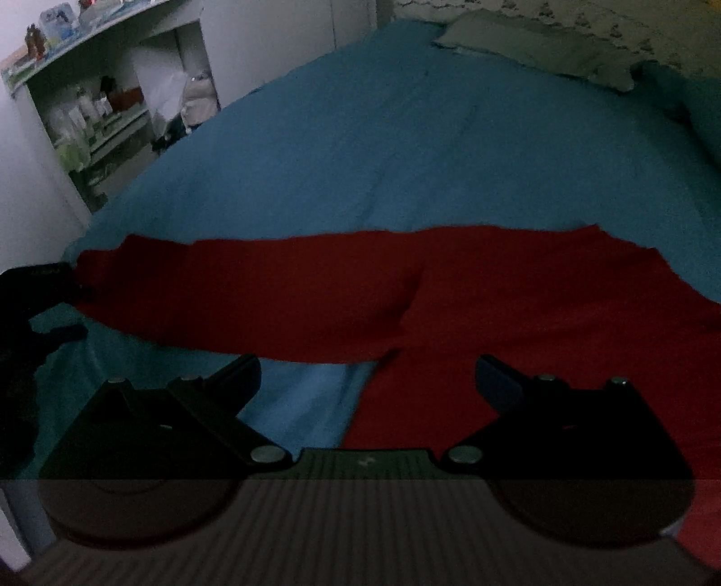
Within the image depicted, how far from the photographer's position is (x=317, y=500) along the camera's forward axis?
4.9cm

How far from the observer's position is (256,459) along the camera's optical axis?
0.06 meters

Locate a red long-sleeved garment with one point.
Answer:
(518, 289)

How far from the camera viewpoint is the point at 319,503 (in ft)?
0.16

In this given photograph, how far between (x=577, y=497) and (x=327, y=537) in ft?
0.14

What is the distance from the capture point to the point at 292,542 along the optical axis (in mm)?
41

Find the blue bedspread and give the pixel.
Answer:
[406,149]

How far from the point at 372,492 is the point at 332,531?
0.01 meters

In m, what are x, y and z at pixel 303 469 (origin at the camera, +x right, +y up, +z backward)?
(-0.012, -0.030, -0.056)

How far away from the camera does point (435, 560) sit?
39 mm

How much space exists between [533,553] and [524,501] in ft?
0.03

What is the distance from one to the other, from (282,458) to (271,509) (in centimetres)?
1.2

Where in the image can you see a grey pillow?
(541, 50)

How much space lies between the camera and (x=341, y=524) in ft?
0.15

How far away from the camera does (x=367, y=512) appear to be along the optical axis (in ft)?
0.15

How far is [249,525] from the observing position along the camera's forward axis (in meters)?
0.04

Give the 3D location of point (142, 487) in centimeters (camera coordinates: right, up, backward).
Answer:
(-4.2, -3.4, -4.6)
